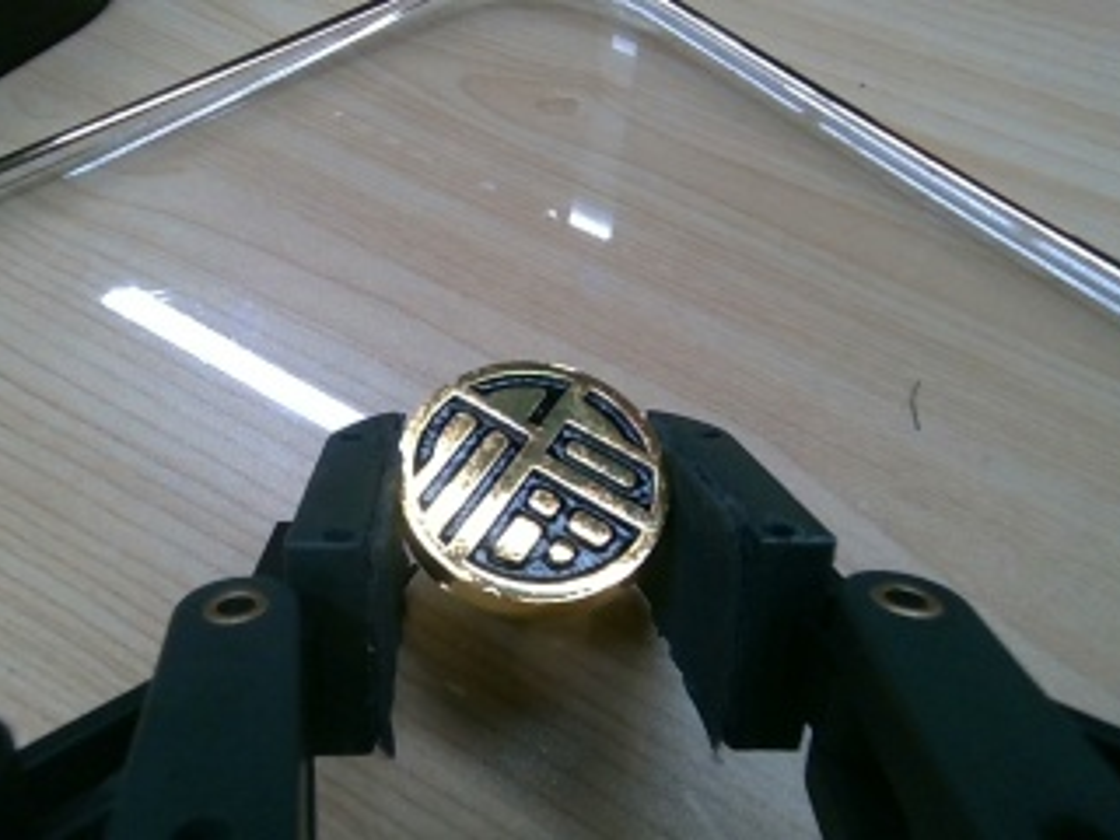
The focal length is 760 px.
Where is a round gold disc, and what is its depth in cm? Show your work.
Pixel: (533, 477)
Edges: (405, 502), (658, 465)
Apparent span = sqrt((658 - 405)^2 + (502 - 465)^2) = 256 px
Actual span: about 3.0 cm
Distance = focal length * actual span / apparent span = 760 * 3.0 / 256 = 8.9 cm
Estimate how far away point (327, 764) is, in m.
0.100
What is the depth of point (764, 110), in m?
0.180
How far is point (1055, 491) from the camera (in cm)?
12.6
